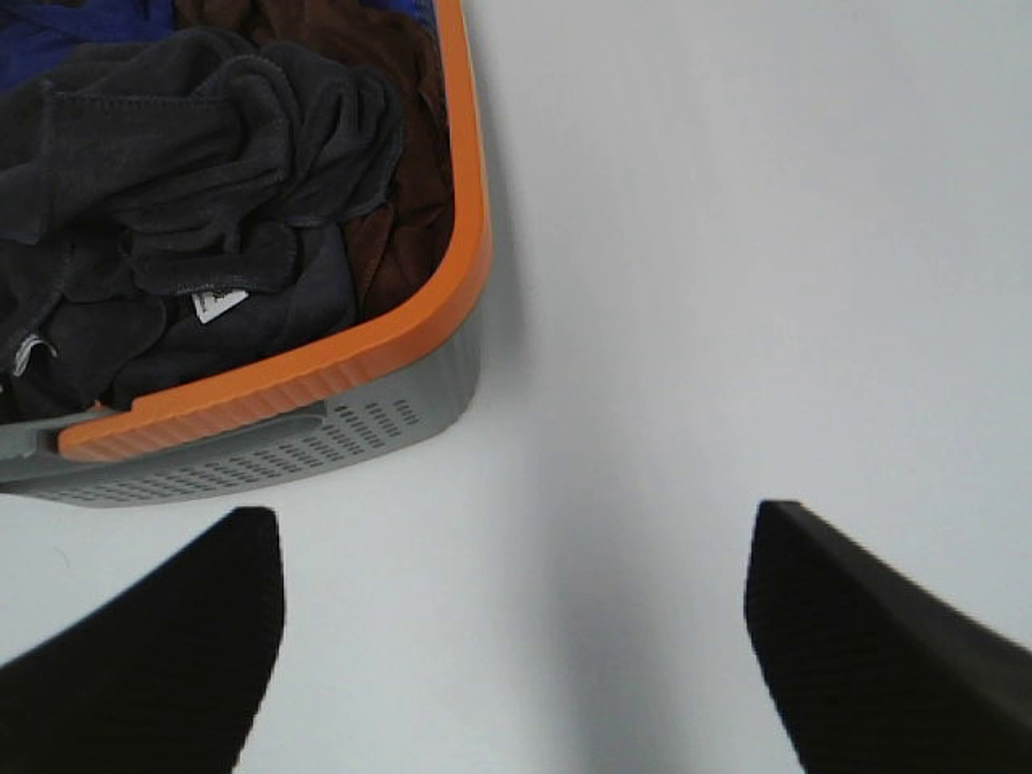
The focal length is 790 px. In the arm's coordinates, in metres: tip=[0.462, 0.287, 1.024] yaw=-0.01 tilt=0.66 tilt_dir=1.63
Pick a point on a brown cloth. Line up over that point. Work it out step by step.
Brown cloth: at (395, 242)
Going straight down, the gripper lands at: (533, 583)
Offset right in the image ~ -0.066 m
Offset up in the image ~ 0.156 m
Image right, in the arm's axes = (cos(yaw), sin(yaw)) = (cos(-0.01), sin(-0.01)) = (1.000, -0.010)
Image up, in the arm's axes = (-sin(yaw), cos(yaw)) = (0.010, 1.000)
Move = offset right * image right + offset up * image up = -0.066 * (1.000, -0.010) + 0.156 * (0.010, 1.000) = (-0.064, 0.157) m
Target = tip + move = (0.462, 0.287) + (-0.064, 0.157) = (0.398, 0.444) m
Distance to move = sqrt((-0.064)**2 + 0.157**2) = 0.170 m
Lined up before the move (within 0.02 m)? 0.170 >= 0.02, so no
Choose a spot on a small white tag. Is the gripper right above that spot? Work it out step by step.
Small white tag: at (210, 305)
Going straight down, the gripper lands at: (533, 583)
Offset right in the image ~ -0.148 m
Offset up in the image ~ 0.122 m
Image right, in the arm's axes = (cos(yaw), sin(yaw)) = (cos(-0.01), sin(-0.01)) = (1.000, -0.010)
Image up, in the arm's axes = (-sin(yaw), cos(yaw)) = (0.010, 1.000)
Move = offset right * image right + offset up * image up = -0.148 * (1.000, -0.010) + 0.122 * (0.010, 1.000) = (-0.147, 0.123) m
Target = tip + move = (0.462, 0.287) + (-0.147, 0.123) = (0.315, 0.410) m
Distance to move = sqrt((-0.147)**2 + 0.123**2) = 0.192 m
Lined up (within 0.02 m)? 0.192 >= 0.02, so no
